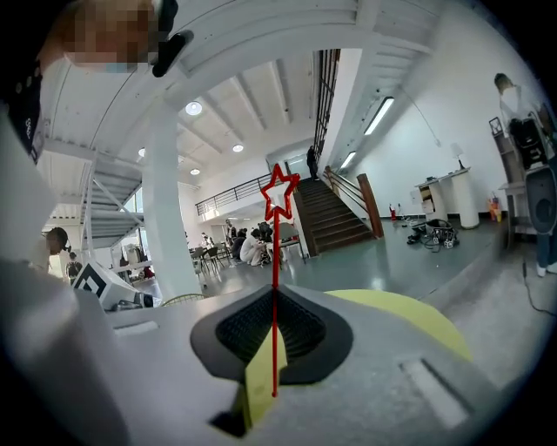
**Question:** How far into the scene is the point at 208,179, counting from the camera?
(A) 1241 cm
(B) 3695 cm
(C) 2141 cm
(D) 719 cm
**Answer:** D

**Question:** Could you estimate how far the point at 379,172 is from the camera?
(A) 303 cm
(B) 66 cm
(C) 110 cm
(D) 183 cm
**Answer:** A

**Question:** Please report how much more distance separates the camera from the point at 187,143 than from the point at 195,116.
(A) 110 cm
(B) 177 cm
**Answer:** A

**Question:** The point at 197,229 — depth?
(A) 693 cm
(B) 418 cm
**Answer:** A

**Question:** Give me the range from the camera to the point at 288,104.
(A) 731 cm
(B) 495 cm
**Answer:** B

**Question:** Is the point at 324,226 nearer than 430 cm to the camera or not?
(A) No
(B) Yes
**Answer:** B

**Question:** How much distance lies between the point at 195,116 and the point at 197,229, point to point?
(A) 74 cm
(B) 573 cm
(C) 290 cm
(D) 146 cm
**Answer:** B

